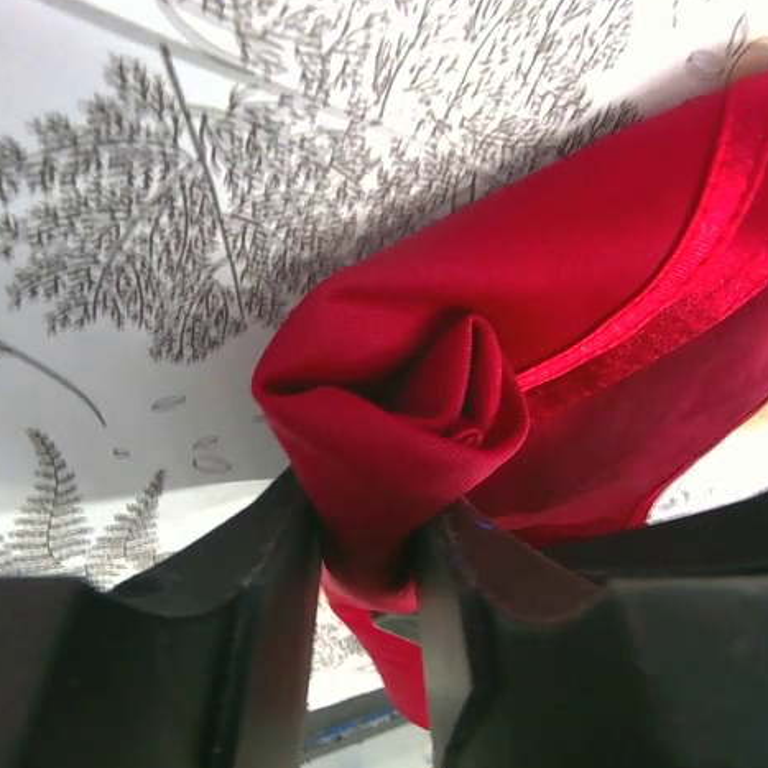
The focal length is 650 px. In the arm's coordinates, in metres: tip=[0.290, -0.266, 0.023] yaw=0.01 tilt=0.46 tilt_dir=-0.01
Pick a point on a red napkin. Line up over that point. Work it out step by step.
Red napkin: at (538, 359)
Where the gripper would land: (352, 447)
Gap right in the image ≈ 0.033 m
Gap up in the image ≈ 0.032 m
Image right, in the arm's axes = (cos(yaw), sin(yaw)) = (cos(0.01), sin(0.01)) = (1.000, 0.010)
Image up, in the arm's axes = (-sin(yaw), cos(yaw)) = (-0.010, 1.000)
Move = gap right * image right + gap up * image up = 0.033 * (1.000, 0.010) + 0.032 * (-0.010, 1.000) = (0.033, 0.032) m
Target = tip + move = (0.290, -0.266) + (0.033, 0.032) = (0.323, -0.234) m
Distance to move = sqrt(0.033^2 + 0.032^2) = 0.046 m
Already lined up (within 0.02 m)? 0.046 >= 0.02, so no
